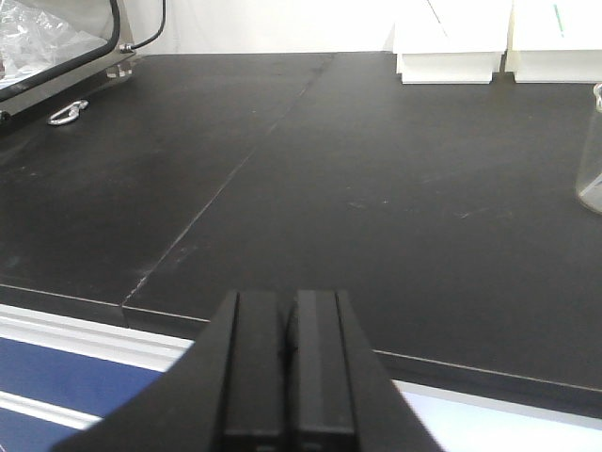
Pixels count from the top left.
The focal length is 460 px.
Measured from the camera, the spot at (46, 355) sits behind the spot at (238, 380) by 34.1 cm.
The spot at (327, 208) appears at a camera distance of 44.3 cm.
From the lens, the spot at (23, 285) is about 39.5 cm away.
